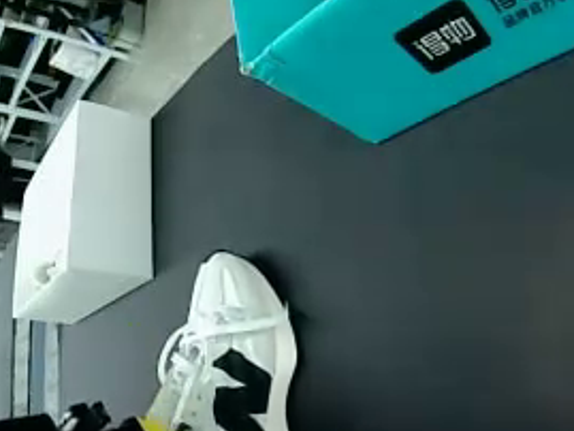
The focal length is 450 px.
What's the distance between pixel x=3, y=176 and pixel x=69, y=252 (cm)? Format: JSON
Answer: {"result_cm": 330.5}
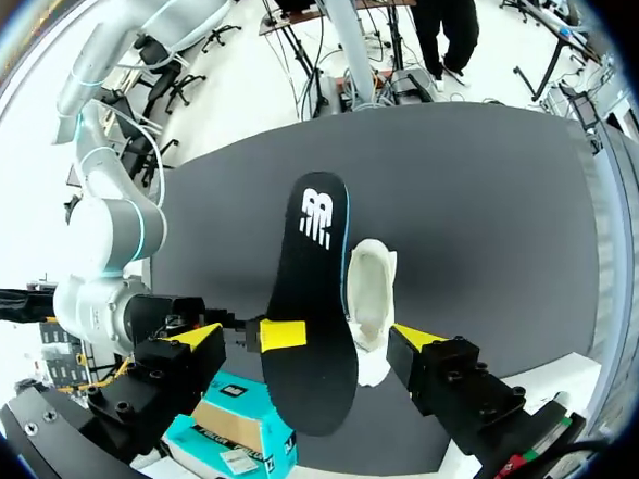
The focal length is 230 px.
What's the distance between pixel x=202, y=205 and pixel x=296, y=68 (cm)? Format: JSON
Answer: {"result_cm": 172.9}
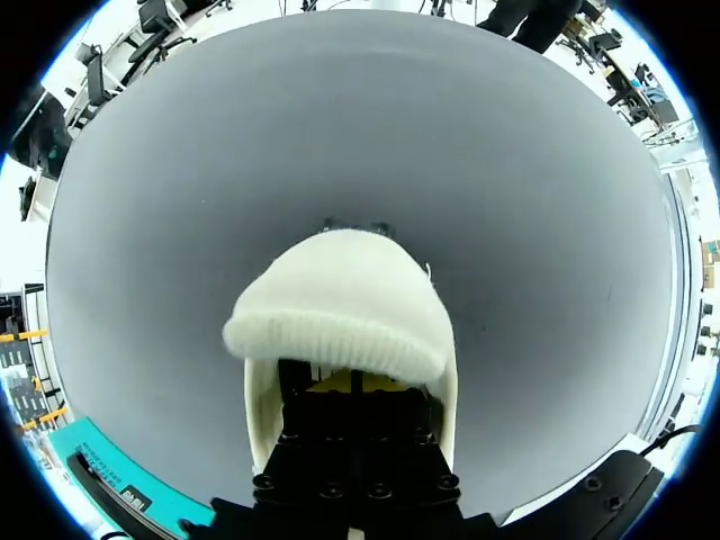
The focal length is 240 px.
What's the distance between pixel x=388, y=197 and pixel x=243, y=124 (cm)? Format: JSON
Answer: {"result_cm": 14.2}
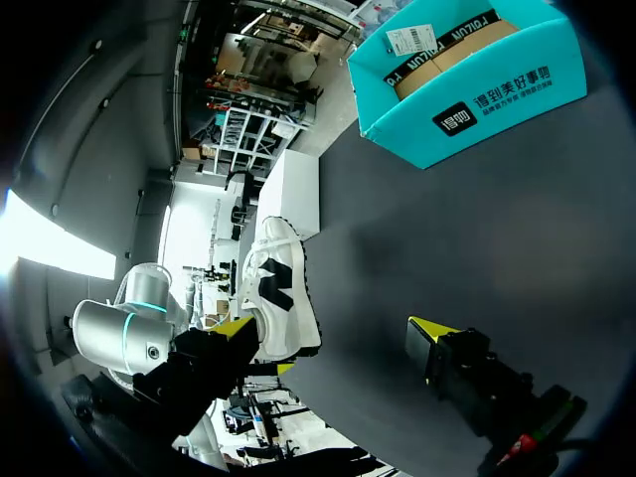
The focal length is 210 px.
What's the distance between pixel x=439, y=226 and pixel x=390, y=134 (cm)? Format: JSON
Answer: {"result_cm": 17.4}
